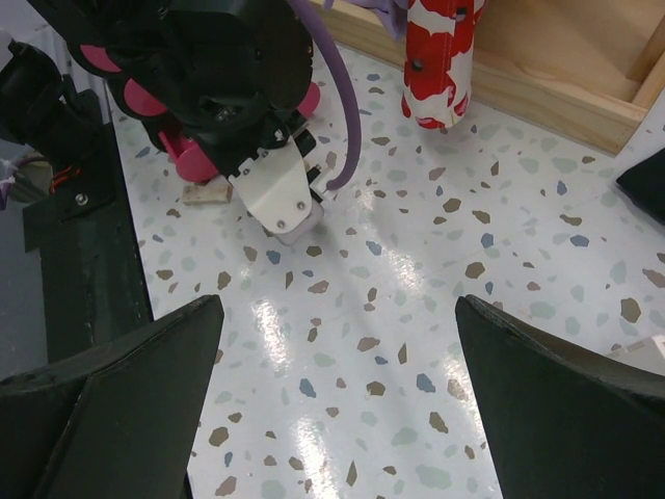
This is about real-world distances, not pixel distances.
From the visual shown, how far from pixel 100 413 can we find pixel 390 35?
475mm

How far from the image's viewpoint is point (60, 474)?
0.219ft

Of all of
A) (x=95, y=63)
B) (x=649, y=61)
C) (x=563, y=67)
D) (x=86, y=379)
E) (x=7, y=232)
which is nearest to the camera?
(x=86, y=379)

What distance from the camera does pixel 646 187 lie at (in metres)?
0.361

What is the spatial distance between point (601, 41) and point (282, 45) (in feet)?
1.343

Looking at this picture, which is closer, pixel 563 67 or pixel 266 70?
pixel 266 70

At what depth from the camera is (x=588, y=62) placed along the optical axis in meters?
0.435

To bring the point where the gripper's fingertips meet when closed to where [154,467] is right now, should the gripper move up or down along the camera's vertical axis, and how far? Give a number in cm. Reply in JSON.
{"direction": "down", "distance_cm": 3.3}

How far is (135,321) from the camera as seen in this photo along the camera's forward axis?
0.413 m

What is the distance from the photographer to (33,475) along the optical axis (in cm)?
6.3

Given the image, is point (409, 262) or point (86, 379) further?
point (409, 262)

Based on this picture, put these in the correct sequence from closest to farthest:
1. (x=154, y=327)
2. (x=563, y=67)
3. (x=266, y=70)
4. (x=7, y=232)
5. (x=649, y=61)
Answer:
1. (x=154, y=327)
2. (x=266, y=70)
3. (x=649, y=61)
4. (x=563, y=67)
5. (x=7, y=232)

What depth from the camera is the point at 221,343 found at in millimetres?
391

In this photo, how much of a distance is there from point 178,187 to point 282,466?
0.321m

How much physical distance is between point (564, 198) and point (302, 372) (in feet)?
0.975

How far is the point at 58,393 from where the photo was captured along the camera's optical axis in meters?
0.065

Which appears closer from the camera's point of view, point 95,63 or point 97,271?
point 95,63

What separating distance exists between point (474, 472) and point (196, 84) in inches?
13.24

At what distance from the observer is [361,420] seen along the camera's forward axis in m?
0.344

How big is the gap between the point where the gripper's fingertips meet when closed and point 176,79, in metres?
0.182

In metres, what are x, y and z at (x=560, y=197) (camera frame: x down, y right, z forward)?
(-0.057, 0.212, 0.391)

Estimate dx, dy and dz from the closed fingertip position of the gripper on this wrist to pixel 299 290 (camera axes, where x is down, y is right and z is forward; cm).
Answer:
(1.6, -3.8, 25.0)

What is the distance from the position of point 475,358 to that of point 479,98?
0.392 metres

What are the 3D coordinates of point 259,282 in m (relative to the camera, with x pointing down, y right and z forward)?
(0.026, -0.082, 0.410)

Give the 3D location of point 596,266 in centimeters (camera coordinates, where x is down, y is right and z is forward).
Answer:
(1.0, 22.8, 36.0)

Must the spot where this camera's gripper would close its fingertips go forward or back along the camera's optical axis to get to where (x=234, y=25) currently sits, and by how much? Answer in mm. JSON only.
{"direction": "forward", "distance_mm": 44}

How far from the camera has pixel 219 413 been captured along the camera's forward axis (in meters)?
0.366
